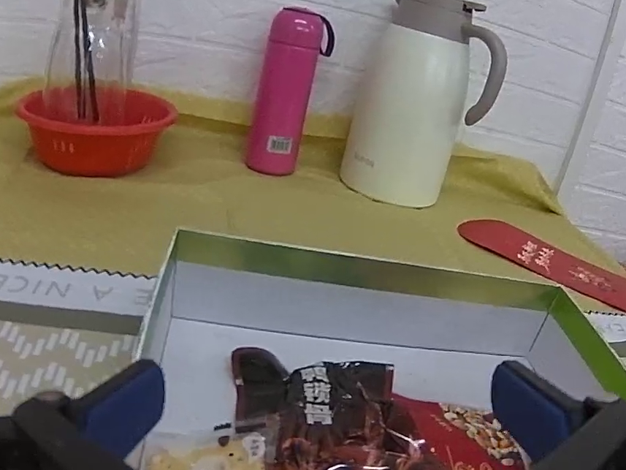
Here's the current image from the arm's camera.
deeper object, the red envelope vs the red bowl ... the red envelope
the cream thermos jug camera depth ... 62 centimeters
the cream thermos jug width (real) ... 15 centimeters
